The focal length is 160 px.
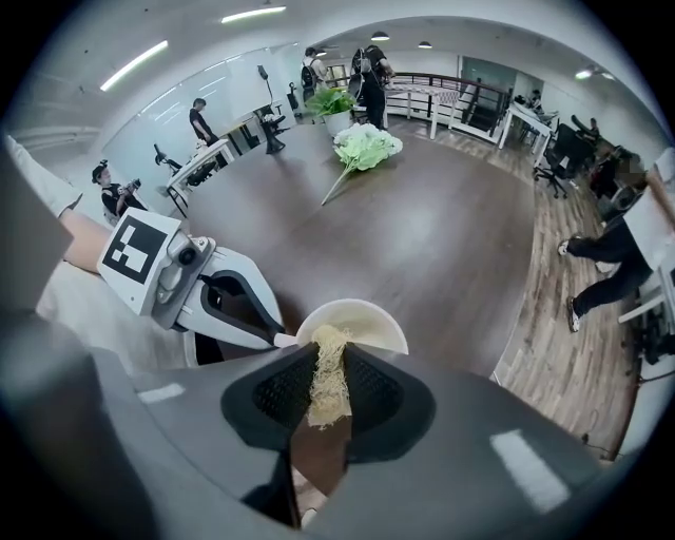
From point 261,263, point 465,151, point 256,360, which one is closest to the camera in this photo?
point 256,360

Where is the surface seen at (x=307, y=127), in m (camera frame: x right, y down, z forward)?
(-0.157, -0.778, 0.721)

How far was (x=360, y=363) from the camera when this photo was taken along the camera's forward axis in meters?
0.089

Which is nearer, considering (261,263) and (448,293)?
(448,293)

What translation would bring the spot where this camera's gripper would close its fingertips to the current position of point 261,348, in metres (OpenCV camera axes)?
(-0.062, 0.024, 0.024)

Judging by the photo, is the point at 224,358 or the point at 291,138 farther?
the point at 291,138

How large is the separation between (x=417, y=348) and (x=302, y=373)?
143mm

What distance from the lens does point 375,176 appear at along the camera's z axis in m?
0.342

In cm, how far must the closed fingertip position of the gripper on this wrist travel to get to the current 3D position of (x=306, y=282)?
14.1

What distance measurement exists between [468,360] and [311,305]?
21.6cm

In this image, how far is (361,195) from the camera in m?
0.316

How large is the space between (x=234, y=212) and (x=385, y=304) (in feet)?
1.457

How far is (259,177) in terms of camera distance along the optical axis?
472 mm

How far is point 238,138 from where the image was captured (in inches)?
108.71

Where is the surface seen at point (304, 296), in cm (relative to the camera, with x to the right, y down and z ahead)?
(-4.6, 4.5, 22.8)

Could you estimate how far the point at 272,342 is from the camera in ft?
0.450

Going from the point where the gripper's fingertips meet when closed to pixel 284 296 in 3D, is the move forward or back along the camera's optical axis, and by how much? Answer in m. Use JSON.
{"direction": "forward", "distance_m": 0.128}

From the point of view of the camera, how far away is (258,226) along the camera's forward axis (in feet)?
1.093

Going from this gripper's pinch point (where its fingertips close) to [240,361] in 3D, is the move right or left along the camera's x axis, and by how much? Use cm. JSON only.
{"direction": "left", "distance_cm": 3.9}

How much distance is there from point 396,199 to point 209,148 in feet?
8.247

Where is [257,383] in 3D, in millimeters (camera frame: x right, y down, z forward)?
(-31, 47, 52)

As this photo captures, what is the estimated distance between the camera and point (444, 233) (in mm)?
232

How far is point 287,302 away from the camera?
0.229 metres

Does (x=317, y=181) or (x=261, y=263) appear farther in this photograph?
(x=317, y=181)

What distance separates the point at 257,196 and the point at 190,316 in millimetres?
386

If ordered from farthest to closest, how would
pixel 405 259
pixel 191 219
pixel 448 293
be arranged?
pixel 191 219 → pixel 405 259 → pixel 448 293

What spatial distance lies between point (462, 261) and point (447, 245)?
3.4 cm
